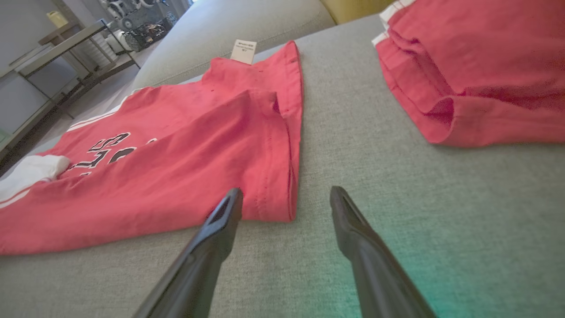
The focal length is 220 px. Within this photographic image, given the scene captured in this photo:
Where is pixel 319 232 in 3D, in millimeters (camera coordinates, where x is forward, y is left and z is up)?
(116, -20, -30)

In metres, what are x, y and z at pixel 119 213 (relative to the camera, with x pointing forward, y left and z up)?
(0.147, 0.112, -0.026)

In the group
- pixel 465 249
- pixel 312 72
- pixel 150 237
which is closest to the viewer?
pixel 465 249

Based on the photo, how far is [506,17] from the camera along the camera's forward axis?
0.12m

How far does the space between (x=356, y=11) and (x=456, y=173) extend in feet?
1.45

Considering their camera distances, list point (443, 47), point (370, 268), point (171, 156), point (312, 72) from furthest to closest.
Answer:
1. point (312, 72)
2. point (171, 156)
3. point (443, 47)
4. point (370, 268)

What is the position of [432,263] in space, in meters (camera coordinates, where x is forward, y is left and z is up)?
(0.094, -0.066, -0.038)

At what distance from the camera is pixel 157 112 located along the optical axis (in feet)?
0.88

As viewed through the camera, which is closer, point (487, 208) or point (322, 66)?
point (487, 208)

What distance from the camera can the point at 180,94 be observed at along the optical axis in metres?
0.26

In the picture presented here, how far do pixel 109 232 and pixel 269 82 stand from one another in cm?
18.5

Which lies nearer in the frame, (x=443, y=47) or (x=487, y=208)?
(x=487, y=208)

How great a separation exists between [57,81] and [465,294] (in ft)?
10.31

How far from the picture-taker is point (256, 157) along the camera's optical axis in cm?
14.6

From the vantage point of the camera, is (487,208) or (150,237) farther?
(150,237)

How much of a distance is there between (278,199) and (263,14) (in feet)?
1.81

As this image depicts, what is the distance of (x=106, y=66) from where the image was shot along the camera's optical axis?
102.12 inches

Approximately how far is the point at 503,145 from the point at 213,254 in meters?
0.15

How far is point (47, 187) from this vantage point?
20.4cm

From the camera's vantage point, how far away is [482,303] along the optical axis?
0.270 feet

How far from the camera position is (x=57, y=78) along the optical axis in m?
2.02

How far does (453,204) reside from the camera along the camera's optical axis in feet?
0.34

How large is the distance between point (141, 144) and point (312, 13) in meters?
0.47
